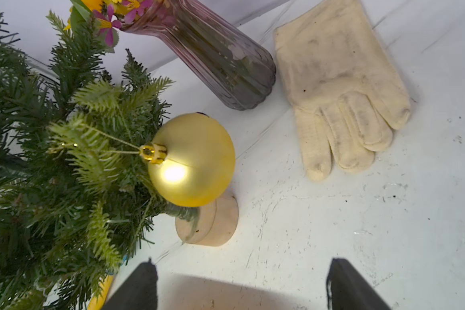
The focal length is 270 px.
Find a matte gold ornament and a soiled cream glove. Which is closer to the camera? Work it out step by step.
Matte gold ornament: pixel (189, 154), depth: about 20.8 cm
Soiled cream glove: pixel (344, 88), depth: about 33.6 cm
Comparison: 20.8 < 33.6
Closer to the camera: matte gold ornament
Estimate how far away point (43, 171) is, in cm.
19.0
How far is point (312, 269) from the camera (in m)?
0.293
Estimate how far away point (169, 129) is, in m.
0.216
